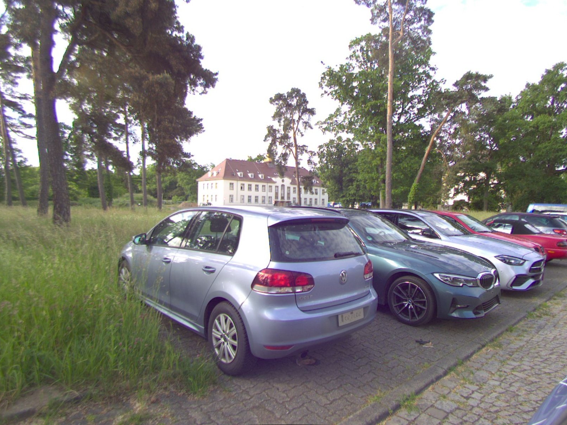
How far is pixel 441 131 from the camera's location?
163 feet

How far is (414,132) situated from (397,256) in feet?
166

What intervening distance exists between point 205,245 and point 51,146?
9.49m

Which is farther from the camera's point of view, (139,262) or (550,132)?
(550,132)

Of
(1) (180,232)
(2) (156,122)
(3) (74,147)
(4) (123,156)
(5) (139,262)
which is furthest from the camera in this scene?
(3) (74,147)

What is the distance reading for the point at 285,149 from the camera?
62.3m

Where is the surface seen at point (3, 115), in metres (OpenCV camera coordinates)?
(-34.09, -11.36, 43.18)

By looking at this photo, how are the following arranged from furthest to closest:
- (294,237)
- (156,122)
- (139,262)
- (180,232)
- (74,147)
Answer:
(74,147) → (156,122) → (139,262) → (180,232) → (294,237)

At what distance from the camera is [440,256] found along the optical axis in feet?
15.4

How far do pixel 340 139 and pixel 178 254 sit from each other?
78.3 meters

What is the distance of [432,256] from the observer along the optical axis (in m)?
4.65

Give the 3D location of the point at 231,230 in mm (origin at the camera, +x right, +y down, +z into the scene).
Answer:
(-505, 171, 3459)

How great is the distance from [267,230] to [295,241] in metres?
0.35

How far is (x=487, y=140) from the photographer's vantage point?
61.6 m

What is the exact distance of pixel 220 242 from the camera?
3.51 metres

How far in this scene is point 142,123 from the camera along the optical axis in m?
9.94

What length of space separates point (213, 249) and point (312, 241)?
99cm

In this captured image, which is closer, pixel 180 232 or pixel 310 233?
pixel 310 233

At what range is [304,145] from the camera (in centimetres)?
6206

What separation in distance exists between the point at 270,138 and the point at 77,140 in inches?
2041

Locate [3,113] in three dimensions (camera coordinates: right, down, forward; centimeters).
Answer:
(-3443, -1178, 4359)

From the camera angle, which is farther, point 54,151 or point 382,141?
point 382,141

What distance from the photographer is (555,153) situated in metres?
56.8
